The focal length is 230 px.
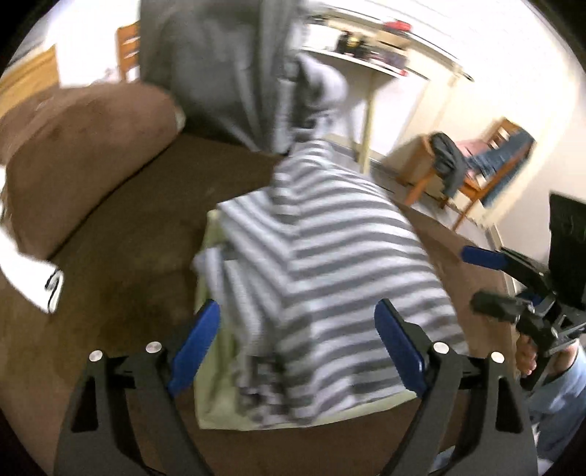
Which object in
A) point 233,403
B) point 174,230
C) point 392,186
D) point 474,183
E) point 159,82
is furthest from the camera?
point 392,186

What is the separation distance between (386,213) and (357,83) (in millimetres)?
1351

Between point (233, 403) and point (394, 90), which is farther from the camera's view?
point (394, 90)

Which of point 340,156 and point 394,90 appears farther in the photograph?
point 340,156

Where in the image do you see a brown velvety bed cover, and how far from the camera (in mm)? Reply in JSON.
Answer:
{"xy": [121, 227], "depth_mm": 302}

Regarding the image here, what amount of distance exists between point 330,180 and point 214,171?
27.7 cm

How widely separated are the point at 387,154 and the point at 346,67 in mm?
680

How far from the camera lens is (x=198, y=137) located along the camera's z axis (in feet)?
1.584

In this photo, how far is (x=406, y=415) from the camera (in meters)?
0.224

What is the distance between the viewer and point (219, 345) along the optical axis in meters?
0.197

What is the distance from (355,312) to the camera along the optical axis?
17.1 centimetres

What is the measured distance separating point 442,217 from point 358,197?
4.897ft

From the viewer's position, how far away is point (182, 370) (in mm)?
65

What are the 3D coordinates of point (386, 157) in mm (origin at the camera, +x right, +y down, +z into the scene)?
(656, -612, 1441)

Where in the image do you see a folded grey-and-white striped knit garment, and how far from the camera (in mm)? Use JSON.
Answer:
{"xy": [329, 264], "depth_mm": 191}

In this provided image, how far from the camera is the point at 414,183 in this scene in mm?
1422

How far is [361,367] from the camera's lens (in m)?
0.154

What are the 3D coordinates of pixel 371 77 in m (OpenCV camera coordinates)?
(0.387, -0.827, 0.857)

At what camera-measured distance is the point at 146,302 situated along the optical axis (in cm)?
24.6
